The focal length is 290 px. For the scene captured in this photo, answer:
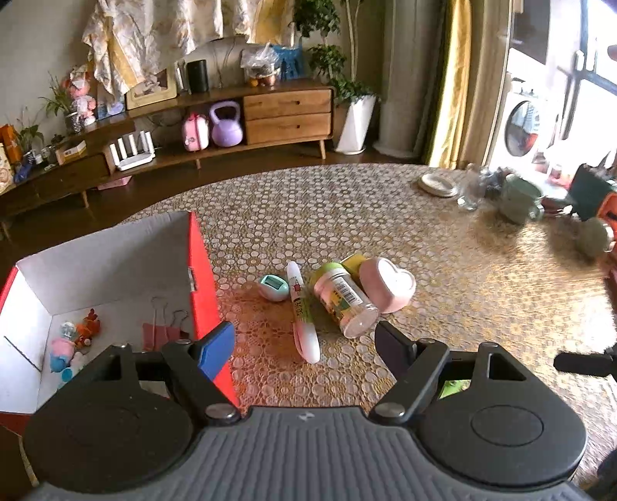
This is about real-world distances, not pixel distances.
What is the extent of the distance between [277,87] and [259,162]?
48.6cm

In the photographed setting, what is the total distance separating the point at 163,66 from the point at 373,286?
1723 millimetres

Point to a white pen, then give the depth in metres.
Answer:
(303, 320), 0.297 metres

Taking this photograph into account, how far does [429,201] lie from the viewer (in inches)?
19.76

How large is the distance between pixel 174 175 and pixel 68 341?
5.266ft

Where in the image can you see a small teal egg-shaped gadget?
(273, 287)

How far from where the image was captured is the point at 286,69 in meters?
1.537

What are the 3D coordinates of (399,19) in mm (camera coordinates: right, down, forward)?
(547, -1371, 1187)

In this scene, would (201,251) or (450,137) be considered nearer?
(201,251)

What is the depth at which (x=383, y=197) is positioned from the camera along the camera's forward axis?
508 mm

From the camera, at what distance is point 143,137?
4.664 feet

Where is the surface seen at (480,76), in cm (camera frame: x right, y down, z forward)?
(102.2, -104.5, 120.9)

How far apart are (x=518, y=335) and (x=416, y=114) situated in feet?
5.393

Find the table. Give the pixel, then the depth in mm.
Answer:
(444, 270), 372 mm

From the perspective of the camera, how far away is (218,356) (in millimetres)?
121

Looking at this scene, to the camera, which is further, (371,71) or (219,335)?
(371,71)

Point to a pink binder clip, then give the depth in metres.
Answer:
(162, 330), 0.273 metres

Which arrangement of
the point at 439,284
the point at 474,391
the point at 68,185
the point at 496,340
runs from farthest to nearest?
1. the point at 68,185
2. the point at 439,284
3. the point at 496,340
4. the point at 474,391

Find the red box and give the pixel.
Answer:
(201, 278)

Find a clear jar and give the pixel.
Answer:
(343, 299)

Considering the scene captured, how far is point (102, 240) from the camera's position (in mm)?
273

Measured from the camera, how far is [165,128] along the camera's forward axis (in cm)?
157.3

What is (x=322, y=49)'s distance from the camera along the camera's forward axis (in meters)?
1.409
